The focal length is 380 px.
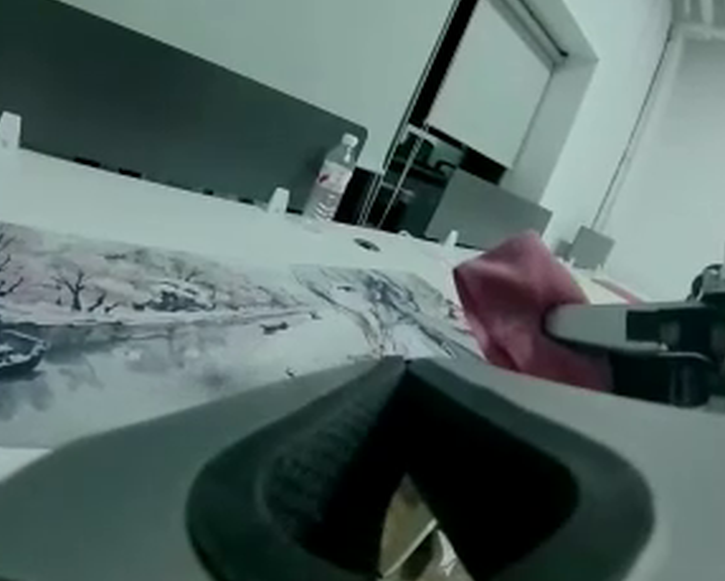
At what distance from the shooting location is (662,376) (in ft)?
0.669

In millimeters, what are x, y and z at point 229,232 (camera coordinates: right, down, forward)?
(-232, -94, 653)

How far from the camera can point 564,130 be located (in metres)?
1.551

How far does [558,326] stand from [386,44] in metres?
1.010

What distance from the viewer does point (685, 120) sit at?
79.94 inches

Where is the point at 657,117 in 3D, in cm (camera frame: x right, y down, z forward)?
(218.8, -115.3, 213.3)

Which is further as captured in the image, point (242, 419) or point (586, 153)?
point (586, 153)

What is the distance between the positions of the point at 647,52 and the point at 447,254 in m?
2.156

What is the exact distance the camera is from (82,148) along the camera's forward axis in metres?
0.565

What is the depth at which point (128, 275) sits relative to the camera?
0.424 metres

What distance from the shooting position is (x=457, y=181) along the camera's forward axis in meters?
1.126

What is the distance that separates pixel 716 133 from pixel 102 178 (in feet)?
10.952

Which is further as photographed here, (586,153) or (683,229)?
(683,229)

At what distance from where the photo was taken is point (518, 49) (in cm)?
132.4

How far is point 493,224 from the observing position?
1368 mm

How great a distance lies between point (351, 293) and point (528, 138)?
1509 mm

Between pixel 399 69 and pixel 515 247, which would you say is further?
pixel 399 69

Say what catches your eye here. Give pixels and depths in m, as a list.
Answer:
- cloth (513,303): 0.256 m
